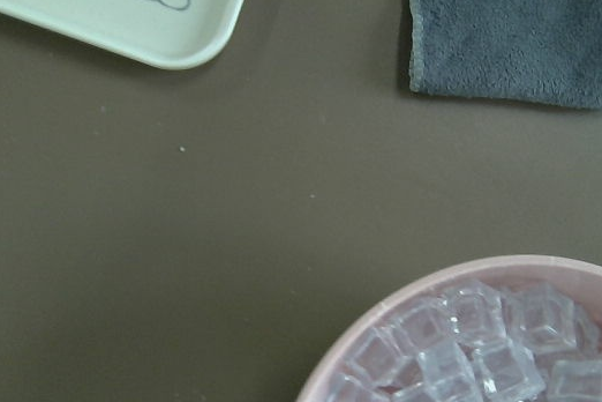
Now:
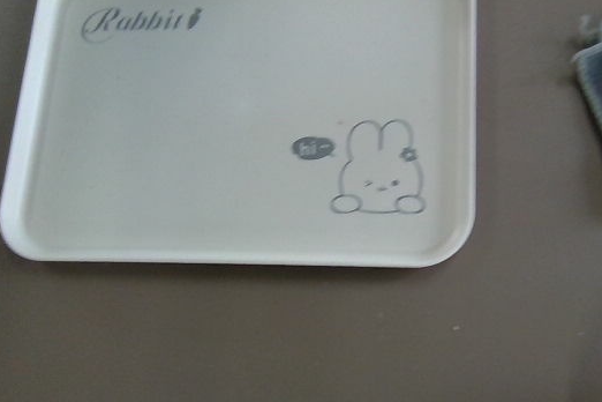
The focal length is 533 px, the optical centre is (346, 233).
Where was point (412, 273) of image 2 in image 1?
[151, 73]
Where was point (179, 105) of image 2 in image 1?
out of view
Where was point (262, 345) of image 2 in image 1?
out of view
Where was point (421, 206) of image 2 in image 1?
[185, 4]
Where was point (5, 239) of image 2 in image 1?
out of view
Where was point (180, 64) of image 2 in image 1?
out of view
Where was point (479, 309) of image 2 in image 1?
[211, 136]
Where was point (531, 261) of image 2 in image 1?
[285, 104]
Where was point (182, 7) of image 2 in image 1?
out of view
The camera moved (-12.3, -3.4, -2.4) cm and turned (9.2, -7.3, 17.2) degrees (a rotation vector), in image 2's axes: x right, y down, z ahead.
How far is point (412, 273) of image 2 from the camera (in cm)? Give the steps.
Match in image 1: (151, 73)
Lens distortion: small
With the camera's turn undone = (151, 73) rotated by (-9.2, 7.3, -17.2) degrees = (205, 216)
Disparity in x = 205 - 412 = -207 px
Pixels from centre = 205 - 346 = -141 px
Depth = (focal length * move right - pixels from centre * move ahead) / disparity = (533 * (-12.3) - (-141) * (-2.4)) / (-207) = (-6555.9 - 338.4) / (-207) = -6894.3 / (-207) = 33.3 cm
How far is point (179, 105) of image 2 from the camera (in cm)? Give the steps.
Match in image 1: out of view, so can't triangulate
Depth by eye: about 36.7 cm
